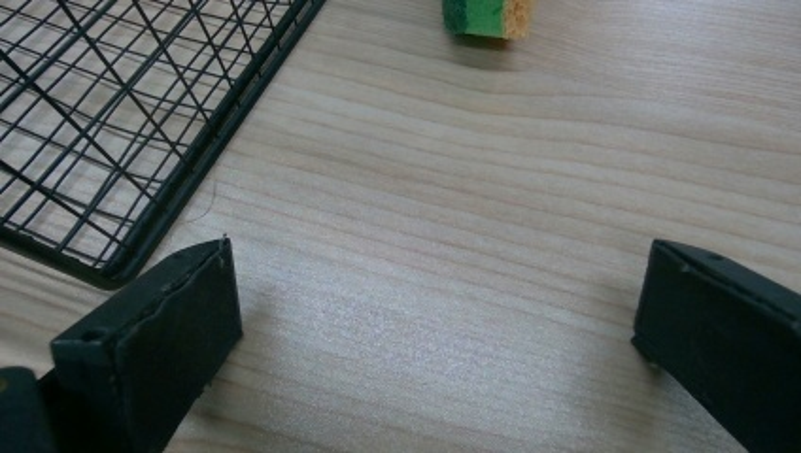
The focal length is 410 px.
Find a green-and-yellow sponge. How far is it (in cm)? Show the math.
Pixel: (507, 21)
Endpoints: (444, 19), (529, 19)
Apparent size = 529 − 444 = 85 px
Physical size ≈ 2.5 cm
Depth = focal length × physical size / apparent size = 410 × 2.5 / 85 = 12.1 cm
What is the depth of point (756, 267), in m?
0.101
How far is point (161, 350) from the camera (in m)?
0.059
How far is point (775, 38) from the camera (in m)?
0.138
